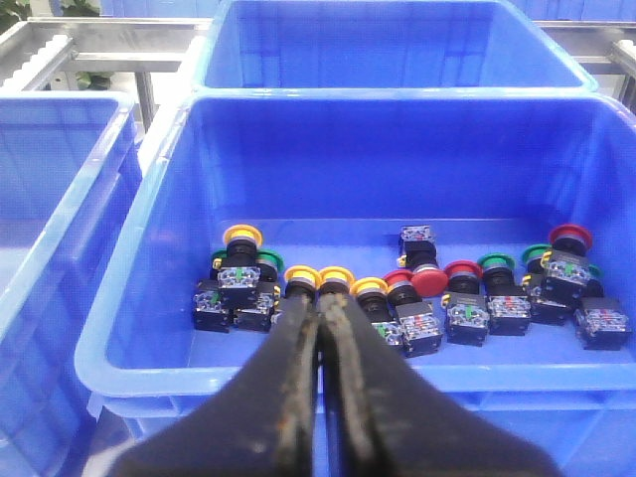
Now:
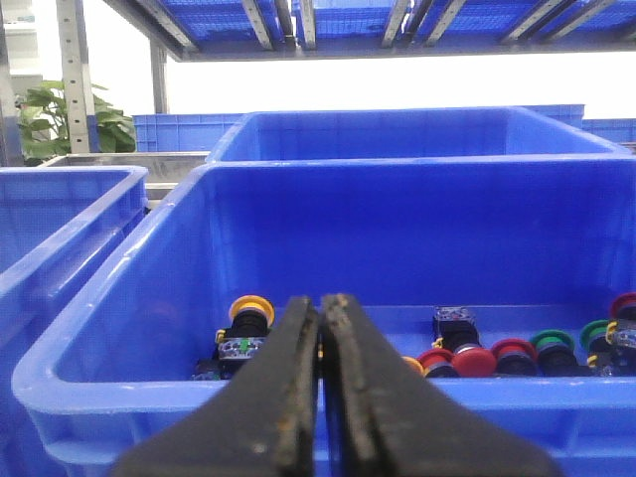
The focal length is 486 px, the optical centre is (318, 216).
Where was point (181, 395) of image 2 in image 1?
[206, 379]
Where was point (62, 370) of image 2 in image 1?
[109, 352]
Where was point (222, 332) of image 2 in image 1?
[218, 260]
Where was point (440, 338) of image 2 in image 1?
[404, 255]
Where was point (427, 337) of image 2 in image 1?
[393, 250]
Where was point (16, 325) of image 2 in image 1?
[52, 288]
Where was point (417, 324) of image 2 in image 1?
[385, 237]
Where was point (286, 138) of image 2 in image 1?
[266, 27]
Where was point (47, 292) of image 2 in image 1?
[71, 254]
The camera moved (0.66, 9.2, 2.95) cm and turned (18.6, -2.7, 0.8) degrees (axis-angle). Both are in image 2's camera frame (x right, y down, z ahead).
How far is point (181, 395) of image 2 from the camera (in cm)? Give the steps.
Same point in image 1: (206, 379)
Lens distortion: small
Corrected for the turn = (206, 379) rotated by (-18.6, 2.7, -0.8) degrees = (215, 583)
Shift in y = 583 − 395 = 188 px
Pixels from centre = 583 − 216 = 367 px
Depth = (focal length × move down − pixels from centre × move ahead) / shift = (486 × 9.2 − 367 × 2.95) / 188 = (4471.2 − 1082.65) / 188 = 3388.55 / 188 = 18.0 cm
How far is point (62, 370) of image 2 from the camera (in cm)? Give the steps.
Same point in image 1: (109, 352)
Lens distortion: small
Corrected for the turn = (109, 352) rotated by (-18.6, 2.7, -0.8) degrees = (108, 545)
Shift in y = 545 − 370 = 175 px
Pixels from centre = 545 − 216 = 329 px
Depth = (focal length × move down − pixels from centre × move ahead) / shift = (486 × 9.2 − 329 × 2.95) / 175 = (4471.2 − 970.55) / 175 = 3500.65 / 175 = 20.0 cm
